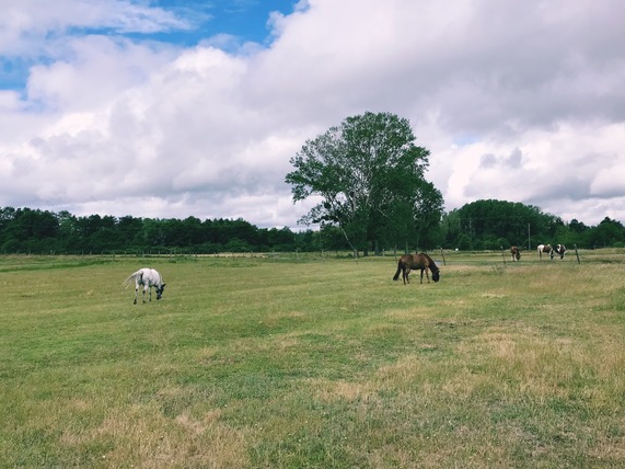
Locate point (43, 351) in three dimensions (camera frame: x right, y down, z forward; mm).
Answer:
(-6579, 2849, 11885)

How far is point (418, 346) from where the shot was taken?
37.4ft

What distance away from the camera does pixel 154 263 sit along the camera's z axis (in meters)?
63.1

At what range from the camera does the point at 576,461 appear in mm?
5328

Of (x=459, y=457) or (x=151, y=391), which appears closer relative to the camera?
(x=459, y=457)

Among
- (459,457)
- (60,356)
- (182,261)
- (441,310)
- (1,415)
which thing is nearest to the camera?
(459,457)

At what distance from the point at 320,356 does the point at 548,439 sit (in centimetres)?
539

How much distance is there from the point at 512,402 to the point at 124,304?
17880mm

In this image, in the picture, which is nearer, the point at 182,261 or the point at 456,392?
the point at 456,392

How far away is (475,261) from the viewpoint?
49.4 m

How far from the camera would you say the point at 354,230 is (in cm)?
7048

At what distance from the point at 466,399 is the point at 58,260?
76.6m

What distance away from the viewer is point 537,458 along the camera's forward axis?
17.8ft

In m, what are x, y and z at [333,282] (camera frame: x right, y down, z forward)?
(1.28, 2.93, 30.09)

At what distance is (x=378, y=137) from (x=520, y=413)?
224 feet

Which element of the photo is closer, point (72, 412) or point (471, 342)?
point (72, 412)

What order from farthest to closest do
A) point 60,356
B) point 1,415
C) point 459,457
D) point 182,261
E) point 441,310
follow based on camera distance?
point 182,261 → point 441,310 → point 60,356 → point 1,415 → point 459,457

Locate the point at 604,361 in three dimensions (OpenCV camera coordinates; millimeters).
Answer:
(5387, 2331, 9036)

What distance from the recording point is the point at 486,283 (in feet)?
84.3

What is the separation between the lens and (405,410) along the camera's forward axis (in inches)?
276

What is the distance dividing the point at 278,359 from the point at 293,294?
512 inches

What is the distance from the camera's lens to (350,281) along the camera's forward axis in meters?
30.4

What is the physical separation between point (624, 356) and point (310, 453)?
22.3 feet
